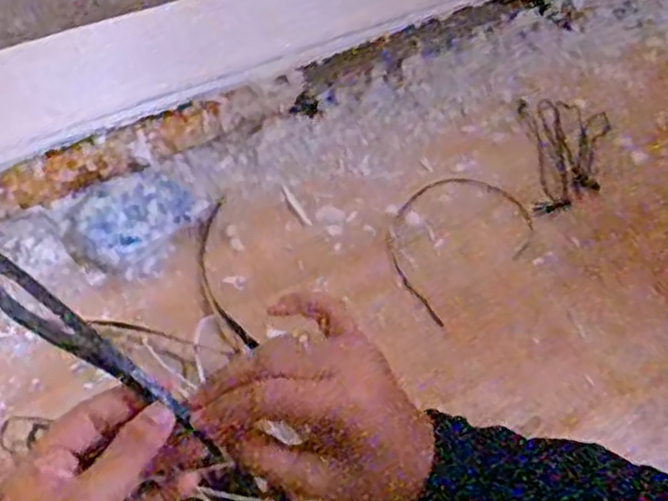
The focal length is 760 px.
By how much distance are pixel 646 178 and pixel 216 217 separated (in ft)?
1.23

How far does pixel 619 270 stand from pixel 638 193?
99mm

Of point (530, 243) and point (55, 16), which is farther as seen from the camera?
point (55, 16)

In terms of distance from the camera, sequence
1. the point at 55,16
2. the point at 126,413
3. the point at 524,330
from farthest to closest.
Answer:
the point at 55,16 → the point at 524,330 → the point at 126,413

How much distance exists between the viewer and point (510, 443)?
0.43m

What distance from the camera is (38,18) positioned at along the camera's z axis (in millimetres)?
2203

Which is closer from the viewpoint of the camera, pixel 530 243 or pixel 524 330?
pixel 524 330

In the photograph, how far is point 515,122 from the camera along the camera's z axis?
0.69 metres

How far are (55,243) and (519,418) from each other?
1.126ft

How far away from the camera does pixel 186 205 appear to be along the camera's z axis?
572 millimetres

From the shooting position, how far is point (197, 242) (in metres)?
0.56

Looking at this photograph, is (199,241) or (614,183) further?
(614,183)

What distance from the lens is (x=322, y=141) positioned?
0.65m

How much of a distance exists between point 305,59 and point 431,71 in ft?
0.45

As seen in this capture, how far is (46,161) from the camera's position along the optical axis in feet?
1.82

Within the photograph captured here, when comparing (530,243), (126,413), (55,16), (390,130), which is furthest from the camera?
(55,16)

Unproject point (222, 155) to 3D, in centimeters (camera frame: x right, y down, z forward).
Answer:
(-9.1, -7.8, 62.8)

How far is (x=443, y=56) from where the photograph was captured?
733 mm

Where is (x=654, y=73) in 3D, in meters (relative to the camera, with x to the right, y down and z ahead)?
(0.330, -0.183, 0.764)

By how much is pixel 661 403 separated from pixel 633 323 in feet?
0.22

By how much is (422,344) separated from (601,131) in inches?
11.82

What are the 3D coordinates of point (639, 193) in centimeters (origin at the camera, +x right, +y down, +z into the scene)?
(26.3, -4.9, 64.3)

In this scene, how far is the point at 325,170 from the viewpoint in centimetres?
63.1
